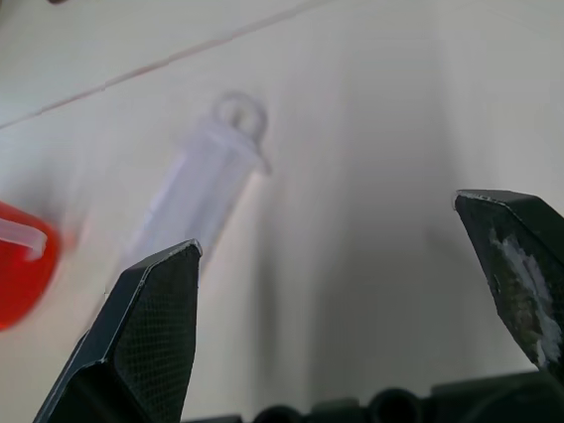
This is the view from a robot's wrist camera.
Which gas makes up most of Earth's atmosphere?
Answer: Nitrogen
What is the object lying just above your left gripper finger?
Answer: A plastic syringe
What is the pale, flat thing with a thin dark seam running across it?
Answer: A white tabletop
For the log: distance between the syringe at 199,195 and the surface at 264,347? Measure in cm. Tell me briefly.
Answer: About 8.6 cm.
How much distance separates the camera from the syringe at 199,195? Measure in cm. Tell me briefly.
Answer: About 20.4 cm.
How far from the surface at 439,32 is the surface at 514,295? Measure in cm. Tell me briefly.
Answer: My estimate is 17.3 cm.
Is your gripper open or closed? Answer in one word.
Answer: Open
